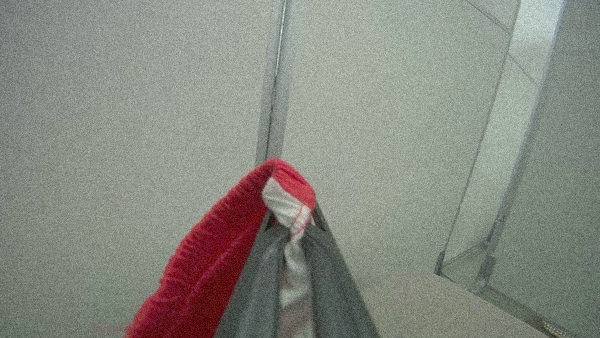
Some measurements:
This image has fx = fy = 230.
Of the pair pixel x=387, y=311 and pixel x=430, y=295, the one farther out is pixel x=430, y=295.
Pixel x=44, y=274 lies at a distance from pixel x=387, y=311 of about 69 centimetres.
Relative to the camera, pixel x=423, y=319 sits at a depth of 50 centimetres.
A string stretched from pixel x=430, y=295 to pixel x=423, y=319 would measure 11 centimetres.
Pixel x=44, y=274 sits 39 centimetres from the camera.
